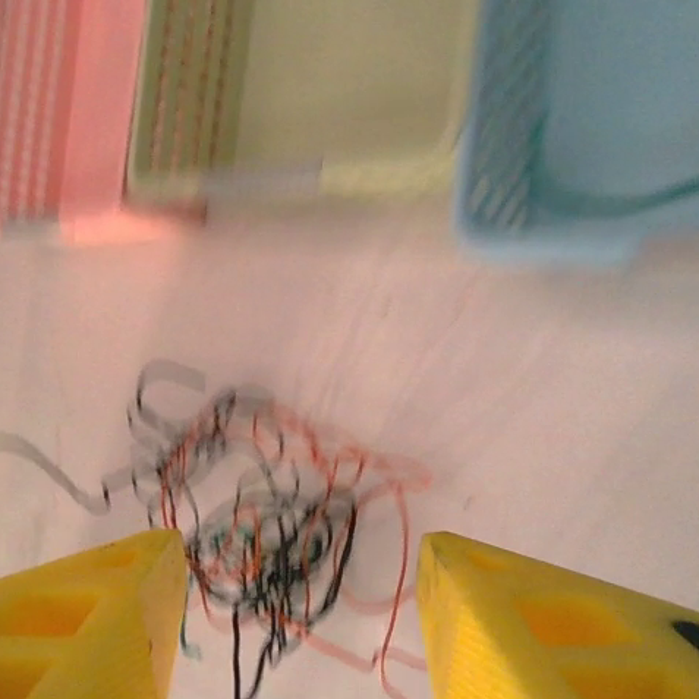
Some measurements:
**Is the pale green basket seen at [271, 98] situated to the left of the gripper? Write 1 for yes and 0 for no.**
1

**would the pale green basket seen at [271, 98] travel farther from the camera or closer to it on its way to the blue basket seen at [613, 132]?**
closer

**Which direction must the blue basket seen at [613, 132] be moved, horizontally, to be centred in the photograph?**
left

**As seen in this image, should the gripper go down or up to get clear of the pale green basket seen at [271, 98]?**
down

